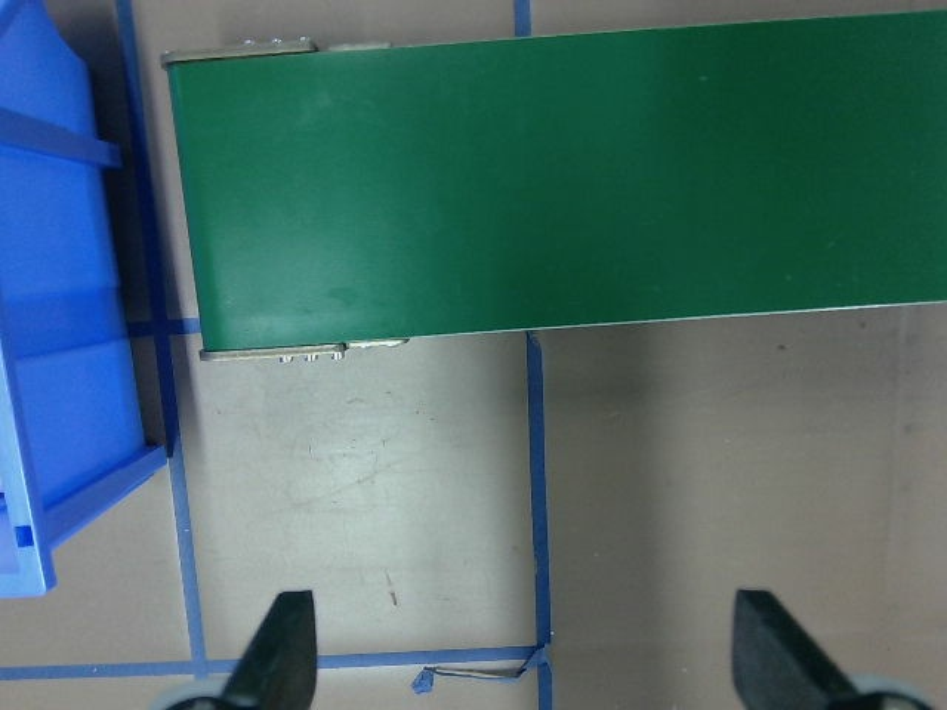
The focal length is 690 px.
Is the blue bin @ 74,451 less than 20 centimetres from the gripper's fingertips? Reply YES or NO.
NO
